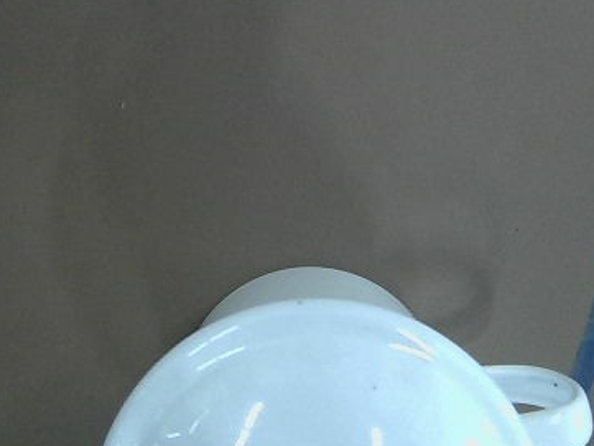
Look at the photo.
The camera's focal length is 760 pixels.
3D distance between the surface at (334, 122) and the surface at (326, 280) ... 5.9cm
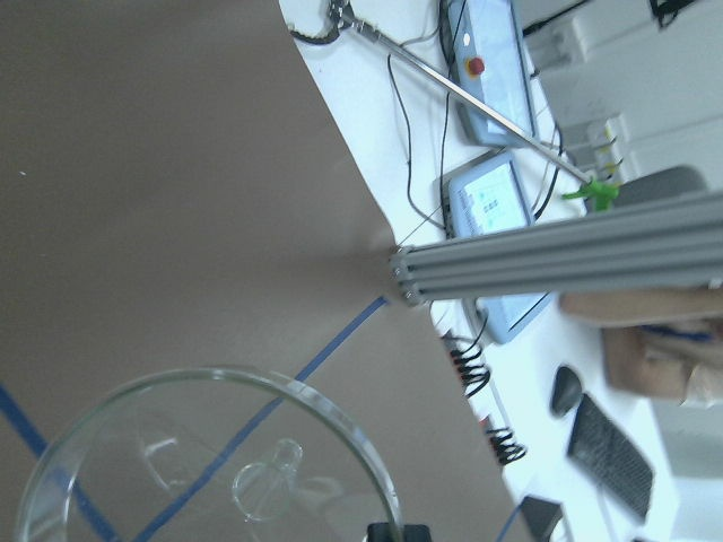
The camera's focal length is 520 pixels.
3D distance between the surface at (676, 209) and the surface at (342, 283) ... 30.2cm
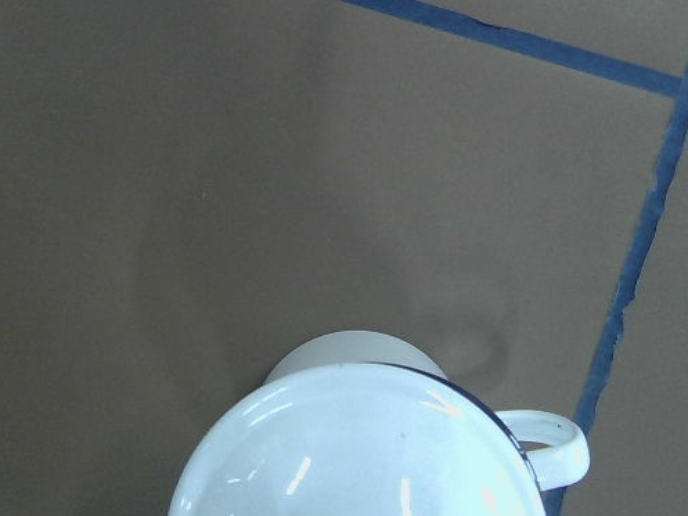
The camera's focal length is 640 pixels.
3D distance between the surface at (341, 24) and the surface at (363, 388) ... 17.8cm
